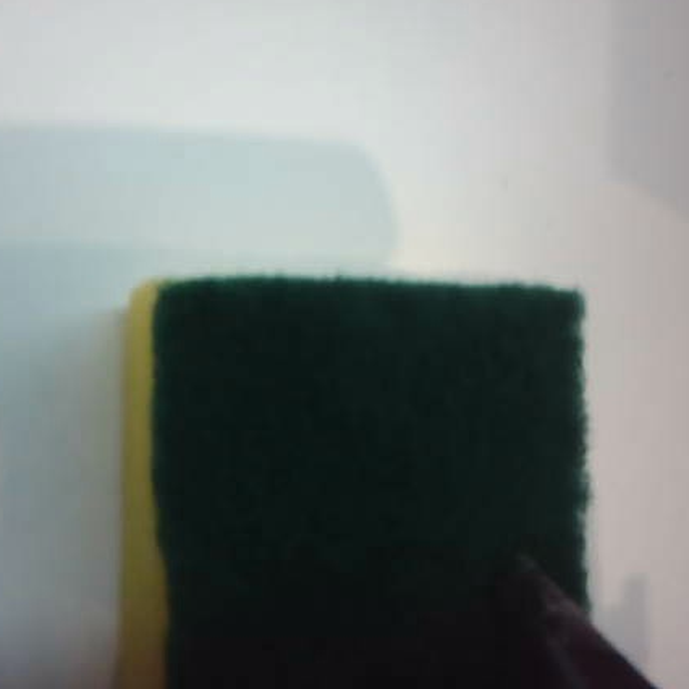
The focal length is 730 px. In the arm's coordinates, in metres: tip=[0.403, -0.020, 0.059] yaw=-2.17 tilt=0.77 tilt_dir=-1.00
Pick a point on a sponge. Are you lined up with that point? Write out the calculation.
Sponge: pixel (369, 464)
Going straight down, the gripper lands at: (229, 596)
Error right in the image ≈ 0.016 m
Error up in the image ≈ 0.017 m
Image right, in the arm's axes = (cos(yaw), sin(yaw)) = (cos(-2.17), sin(-2.17)) = (-0.564, -0.826)
Image up, in the arm's axes = (-sin(yaw), cos(yaw)) = (0.826, -0.564)
Move = error right × image right + error up × image up = 0.016 × (-0.564, -0.826) + 0.017 × (0.826, -0.564) = (0.005, -0.023) m
Target = tip + move = (0.403, -0.020) + (0.005, -0.023) = (0.408, -0.043) m
Distance to move = √(0.005² + (-0.023)²) = 0.024 m
Lined up (within 0.02 m)? 0.024 ≥ 0.02, so no
